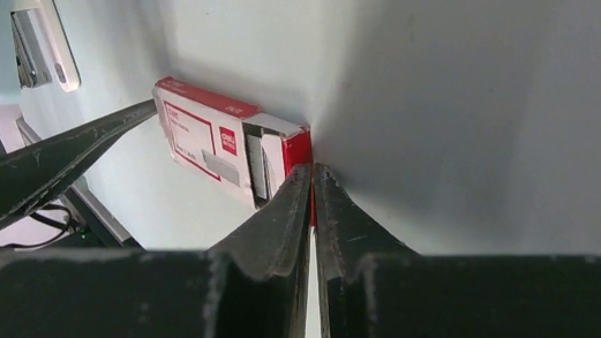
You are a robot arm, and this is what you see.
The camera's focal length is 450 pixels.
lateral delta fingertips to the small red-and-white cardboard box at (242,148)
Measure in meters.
left 0.024 m

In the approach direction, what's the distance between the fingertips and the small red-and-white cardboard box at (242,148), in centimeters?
1.2 cm

